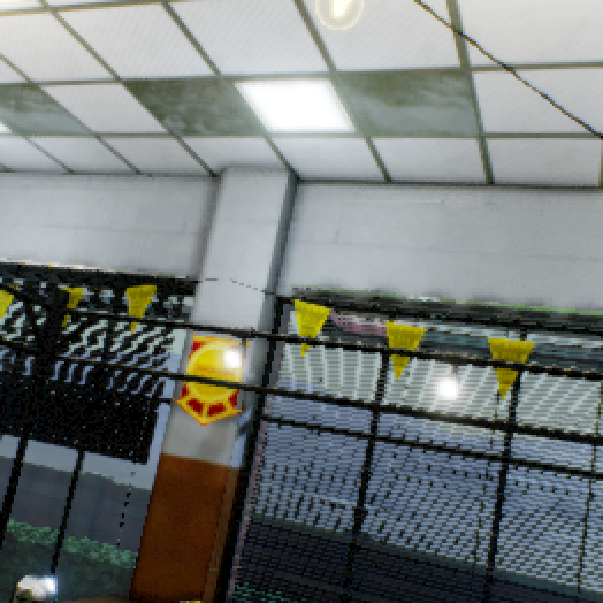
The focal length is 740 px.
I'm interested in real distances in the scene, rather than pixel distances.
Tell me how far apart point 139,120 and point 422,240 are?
106 inches

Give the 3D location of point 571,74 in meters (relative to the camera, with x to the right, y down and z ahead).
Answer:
(1.66, -1.40, 4.77)

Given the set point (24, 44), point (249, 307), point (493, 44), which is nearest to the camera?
point (493, 44)

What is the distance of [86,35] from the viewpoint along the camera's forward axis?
5297mm

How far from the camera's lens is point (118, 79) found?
19.1 ft

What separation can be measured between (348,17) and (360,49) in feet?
1.08

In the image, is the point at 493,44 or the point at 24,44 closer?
the point at 493,44

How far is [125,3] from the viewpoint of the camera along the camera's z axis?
484cm

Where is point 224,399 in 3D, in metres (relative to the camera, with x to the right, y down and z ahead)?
(-0.70, 0.87, 6.46)

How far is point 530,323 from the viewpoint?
5937mm

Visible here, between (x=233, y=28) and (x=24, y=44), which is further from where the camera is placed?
(x=24, y=44)

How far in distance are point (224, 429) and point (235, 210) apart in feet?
6.77

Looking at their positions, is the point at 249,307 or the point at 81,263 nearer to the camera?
the point at 249,307

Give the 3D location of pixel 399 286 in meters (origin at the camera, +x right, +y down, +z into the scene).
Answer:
(0.83, -0.12, 6.51)

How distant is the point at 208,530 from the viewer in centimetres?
616

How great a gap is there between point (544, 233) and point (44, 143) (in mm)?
4846

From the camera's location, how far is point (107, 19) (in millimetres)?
5051

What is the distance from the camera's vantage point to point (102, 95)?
242 inches

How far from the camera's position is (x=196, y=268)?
7.24 metres

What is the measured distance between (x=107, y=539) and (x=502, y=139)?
1349 centimetres

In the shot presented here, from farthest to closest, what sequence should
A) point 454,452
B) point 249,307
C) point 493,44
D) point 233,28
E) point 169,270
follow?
point 169,270 > point 249,307 > point 454,452 > point 233,28 > point 493,44

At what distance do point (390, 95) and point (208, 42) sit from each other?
1326 mm

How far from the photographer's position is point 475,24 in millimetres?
4447
